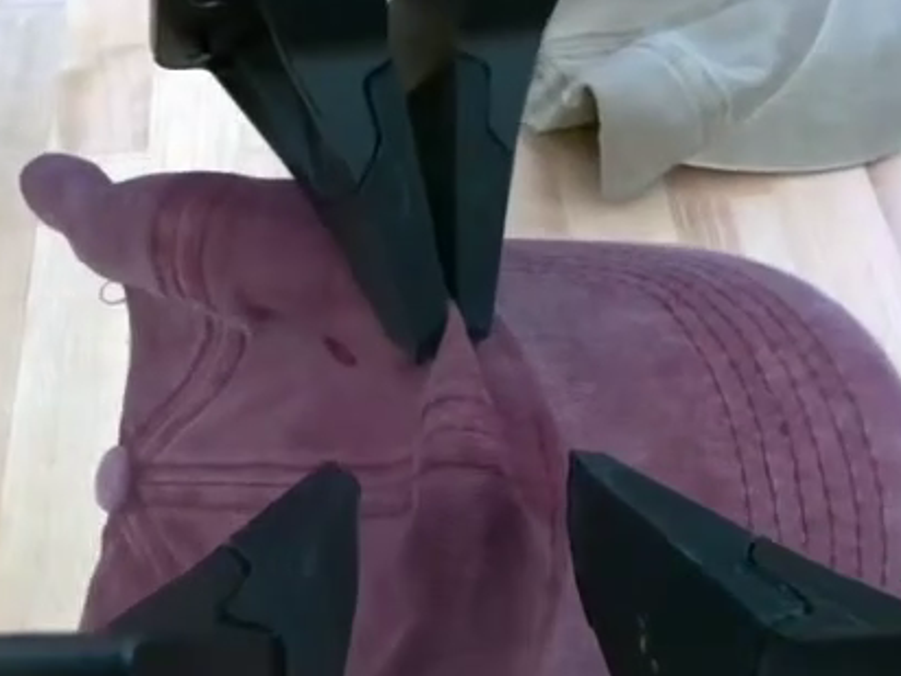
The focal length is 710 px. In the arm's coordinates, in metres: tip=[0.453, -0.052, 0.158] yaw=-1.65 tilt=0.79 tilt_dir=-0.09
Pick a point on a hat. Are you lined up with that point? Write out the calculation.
Hat: pixel (768, 60)
Spot straight below the gripper: (455, 483)
Offset right in the image ≈ 0.144 m
Offset up in the image ≈ 0.199 m
Image right, in the arm's axes = (cos(yaw), sin(yaw)) = (cos(-1.65), sin(-1.65)) = (-0.079, -0.997)
Image up, in the arm's axes = (-sin(yaw), cos(yaw)) = (0.997, -0.079)
Move = offset right × image right + offset up × image up = 0.144 × (-0.079, -0.997) + 0.199 × (0.997, -0.079) = (0.187, -0.159) m
Goal = tip + move = (0.453, -0.052) + (0.187, -0.159) = (0.640, -0.211) m
Distance to move = √(0.187² + (-0.159)²) = 0.245 m
Lined up (within 0.02 m)? 0.245 ≥ 0.02, so no
